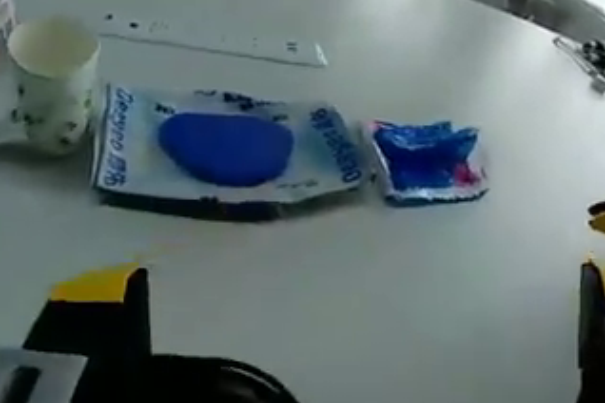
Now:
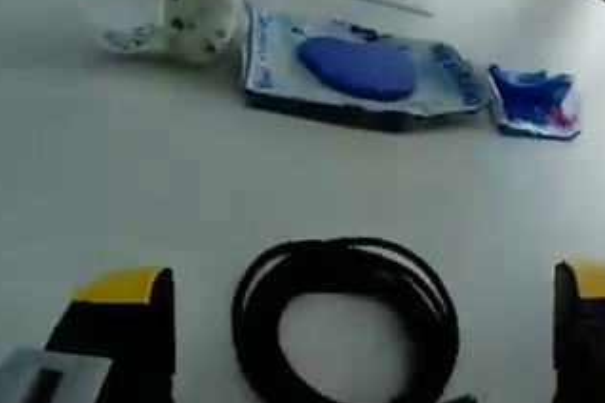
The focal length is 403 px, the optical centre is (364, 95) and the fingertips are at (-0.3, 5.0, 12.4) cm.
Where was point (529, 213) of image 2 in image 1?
[421, 295]
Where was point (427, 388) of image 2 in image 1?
out of view
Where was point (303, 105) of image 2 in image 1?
[156, 201]
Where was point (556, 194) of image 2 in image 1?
[455, 267]
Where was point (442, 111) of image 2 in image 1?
[314, 193]
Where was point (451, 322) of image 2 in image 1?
out of view
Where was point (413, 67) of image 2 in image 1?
[289, 139]
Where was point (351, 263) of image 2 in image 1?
[204, 381]
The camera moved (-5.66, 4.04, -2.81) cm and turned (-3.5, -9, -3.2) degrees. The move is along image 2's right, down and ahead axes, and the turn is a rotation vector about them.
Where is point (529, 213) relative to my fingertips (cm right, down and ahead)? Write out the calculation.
Match in image 1: (421, 295)
Lens distortion: too large to triangulate
Depth by eye ≈ 28.8 cm
Right of the camera ≈ 13.0 cm
Down from the camera ≈ 9.4 cm
Offset = (right, down, depth) − fingertips = (13.0, 9.4, 28.8) − (-0.3, 5.0, 12.4) = (13.3, 4.4, 16.4) cm
Between the fingers? no
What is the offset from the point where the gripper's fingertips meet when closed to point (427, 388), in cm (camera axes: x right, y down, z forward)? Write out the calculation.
Match in image 1: out of view, so can't triangulate
Depth by eye ≈ 15.1 cm
Right of the camera ≈ 3.0 cm
Down from the camera ≈ 13.9 cm
Offset = (right, down, depth) − fingertips = (3.0, 13.9, 15.1) − (-0.3, 5.0, 12.4) = (3.3, 8.9, 2.7) cm
Between the fingers? no
